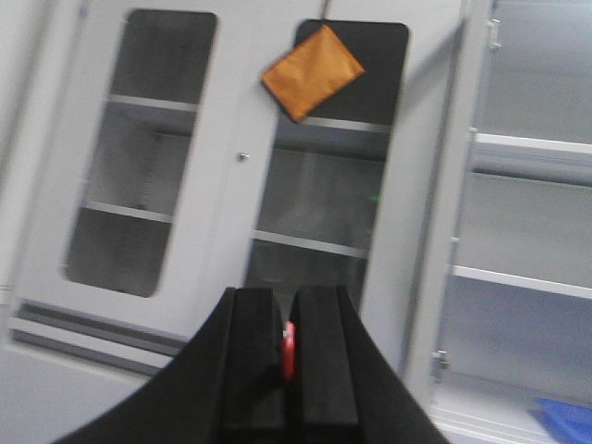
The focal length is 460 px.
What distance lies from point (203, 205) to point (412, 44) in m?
0.445

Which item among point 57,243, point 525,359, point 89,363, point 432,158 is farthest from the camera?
point 525,359

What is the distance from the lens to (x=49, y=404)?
762 millimetres

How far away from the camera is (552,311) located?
1.058 metres

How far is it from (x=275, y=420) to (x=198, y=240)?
74.0cm

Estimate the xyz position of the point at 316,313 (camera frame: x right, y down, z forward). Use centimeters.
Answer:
(0.7, 2.5, 10.1)

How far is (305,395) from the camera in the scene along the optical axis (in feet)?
0.251

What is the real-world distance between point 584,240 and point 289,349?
1.203 metres

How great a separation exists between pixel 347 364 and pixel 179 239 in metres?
0.742

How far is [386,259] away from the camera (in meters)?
0.690

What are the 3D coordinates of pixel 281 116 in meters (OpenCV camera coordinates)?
(-0.006, -0.156, 0.834)

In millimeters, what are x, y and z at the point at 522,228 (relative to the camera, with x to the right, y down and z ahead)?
(559, 65, 1085)

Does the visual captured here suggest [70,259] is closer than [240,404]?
No

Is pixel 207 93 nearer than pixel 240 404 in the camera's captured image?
No

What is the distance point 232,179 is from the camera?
2.664 ft

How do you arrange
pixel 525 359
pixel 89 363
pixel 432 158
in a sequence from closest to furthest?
pixel 432 158 < pixel 89 363 < pixel 525 359

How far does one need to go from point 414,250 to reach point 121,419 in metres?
0.652

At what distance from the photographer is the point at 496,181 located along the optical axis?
3.590ft

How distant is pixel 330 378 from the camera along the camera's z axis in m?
0.081

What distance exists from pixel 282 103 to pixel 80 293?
49.8 cm

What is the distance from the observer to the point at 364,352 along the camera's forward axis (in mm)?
89

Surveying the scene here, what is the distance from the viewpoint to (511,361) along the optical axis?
107.2cm

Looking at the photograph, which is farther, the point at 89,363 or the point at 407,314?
the point at 89,363
